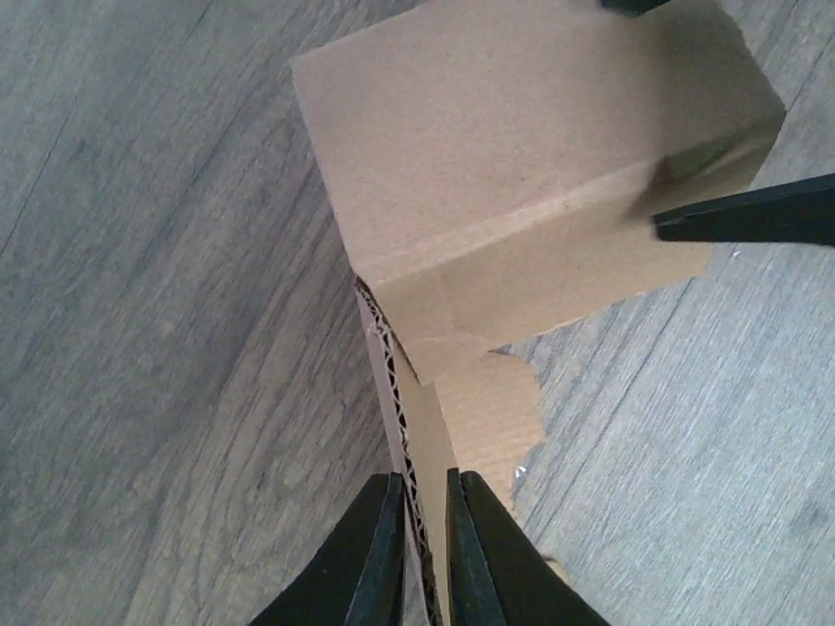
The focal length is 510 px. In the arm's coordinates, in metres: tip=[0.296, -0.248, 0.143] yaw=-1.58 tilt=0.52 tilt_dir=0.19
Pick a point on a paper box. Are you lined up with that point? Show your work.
Paper box: pixel (502, 142)
Spot straight below the gripper: (458, 420)
Error right in the image: about 0.016 m
Error up in the image: about 0.075 m
Image right, in the arm's axes = (cos(yaw), sin(yaw)) = (cos(-1.58), sin(-1.58)) = (-0.009, -1.000)
Image up, in the arm's axes = (-sin(yaw), cos(yaw)) = (1.000, -0.009)
Move = error right * image right + error up * image up = 0.016 * (-0.009, -1.000) + 0.075 * (1.000, -0.009) = (0.075, -0.017) m
Target = tip + move = (0.296, -0.248) + (0.075, -0.017) = (0.371, -0.265) m
Distance to move = sqrt(0.075^2 + (-0.017)^2) = 0.077 m
Lined up (within 0.02 m)? 0.077 >= 0.02, so no
